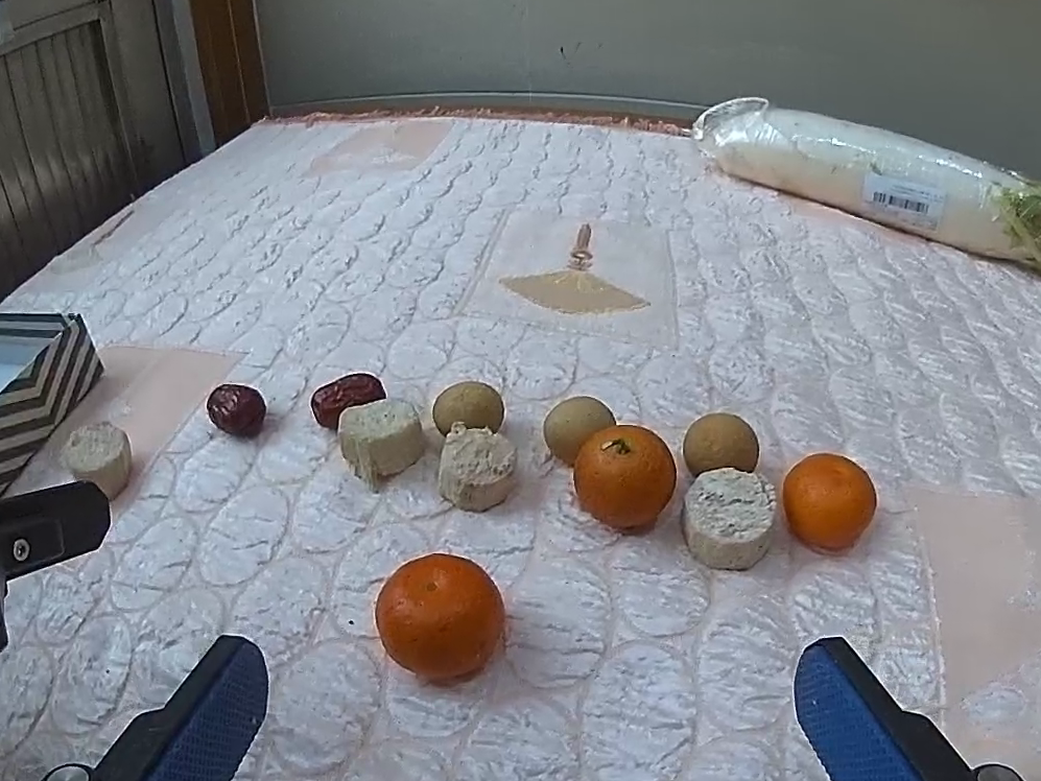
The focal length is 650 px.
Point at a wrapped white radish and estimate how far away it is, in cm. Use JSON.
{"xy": [903, 187], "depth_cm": 35.7}
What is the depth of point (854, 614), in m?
0.180
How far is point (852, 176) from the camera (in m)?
0.372
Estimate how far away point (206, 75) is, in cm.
64.1
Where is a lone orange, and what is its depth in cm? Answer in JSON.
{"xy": [441, 615], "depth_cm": 15.9}
